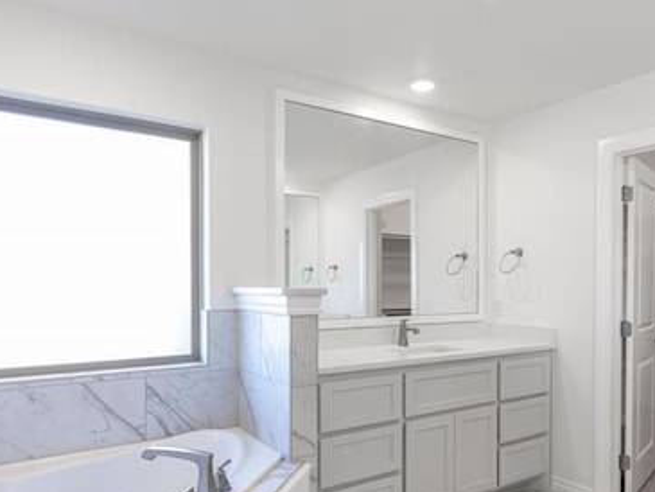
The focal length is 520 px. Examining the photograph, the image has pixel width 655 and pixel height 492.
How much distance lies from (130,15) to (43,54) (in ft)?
1.24

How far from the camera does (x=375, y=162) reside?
321 centimetres

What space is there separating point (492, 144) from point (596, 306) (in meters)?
1.35

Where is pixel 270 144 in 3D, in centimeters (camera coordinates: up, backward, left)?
(51, -276, 27)

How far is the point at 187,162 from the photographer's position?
2719 mm

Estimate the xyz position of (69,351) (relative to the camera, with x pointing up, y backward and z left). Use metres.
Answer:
(-0.48, -2.41, 1.12)

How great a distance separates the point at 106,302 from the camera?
8.25 ft

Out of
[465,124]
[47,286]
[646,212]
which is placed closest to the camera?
[47,286]

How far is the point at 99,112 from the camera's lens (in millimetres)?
2498

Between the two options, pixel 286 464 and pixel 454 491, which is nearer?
pixel 286 464

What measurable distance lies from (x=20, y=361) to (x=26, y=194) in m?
0.71

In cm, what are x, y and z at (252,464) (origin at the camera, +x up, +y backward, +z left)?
(-86, -201, 29)

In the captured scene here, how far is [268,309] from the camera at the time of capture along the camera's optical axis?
2.25m

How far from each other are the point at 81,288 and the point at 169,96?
0.96 meters

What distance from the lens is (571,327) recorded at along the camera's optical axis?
2.90 meters

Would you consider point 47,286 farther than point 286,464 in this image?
Yes

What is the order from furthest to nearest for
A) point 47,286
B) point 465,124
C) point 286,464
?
point 465,124
point 47,286
point 286,464

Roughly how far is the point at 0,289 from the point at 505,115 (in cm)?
294

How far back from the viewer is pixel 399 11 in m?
2.19

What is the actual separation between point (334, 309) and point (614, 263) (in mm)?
1610

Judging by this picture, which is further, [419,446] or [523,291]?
[523,291]

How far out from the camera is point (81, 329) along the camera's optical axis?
2.45 meters

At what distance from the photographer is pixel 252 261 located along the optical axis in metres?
2.66
